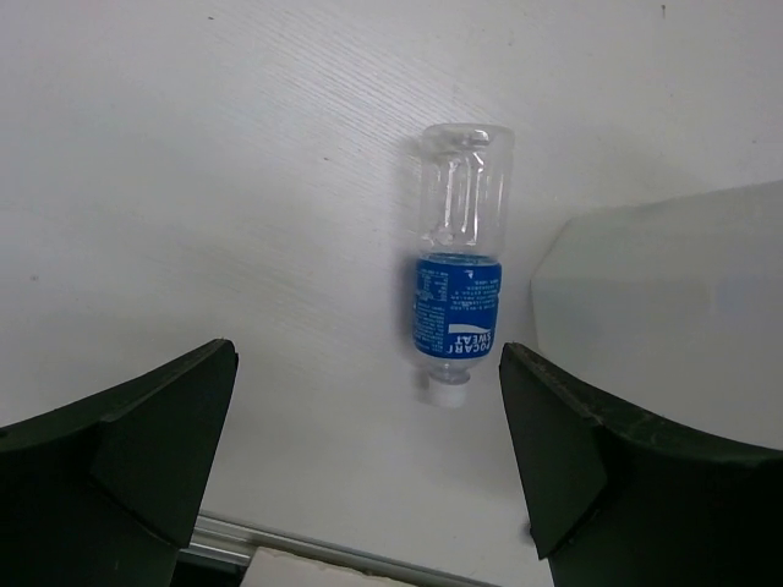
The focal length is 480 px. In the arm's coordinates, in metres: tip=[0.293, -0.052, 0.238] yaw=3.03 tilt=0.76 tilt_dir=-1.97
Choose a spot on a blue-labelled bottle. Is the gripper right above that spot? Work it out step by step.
Blue-labelled bottle: pixel (466, 158)
Going straight down, the gripper lands at: (299, 274)
Gap right in the picture ≈ 0.132 m
Gap up in the picture ≈ 0.088 m
Picture right, in the arm's axes = (cos(yaw), sin(yaw)) = (cos(3.03), sin(3.03)) = (-0.994, 0.111)
Picture up, in the arm's axes = (-sin(yaw), cos(yaw)) = (-0.111, -0.994)
Move = gap right × picture right + gap up × picture up = 0.132 × (-0.994, 0.111) + 0.088 × (-0.111, -0.994) = (-0.141, -0.073) m
Target = tip + move = (0.293, -0.052) + (-0.141, -0.073) = (0.152, -0.125) m
Length of the move = √((-0.141)² + (-0.073)²) = 0.159 m
Lined up (within 0.02 m)? 0.159 ≥ 0.02, so no
